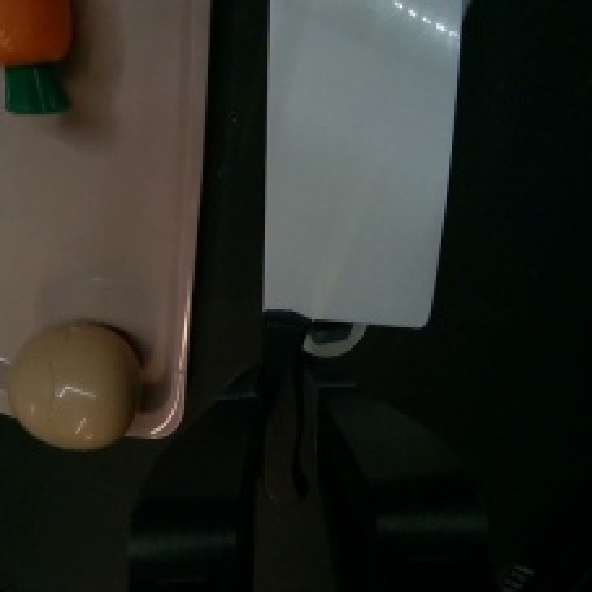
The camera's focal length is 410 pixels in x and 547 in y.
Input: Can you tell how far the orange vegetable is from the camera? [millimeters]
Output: 122 millimetres
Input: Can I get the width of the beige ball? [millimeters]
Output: 52 millimetres
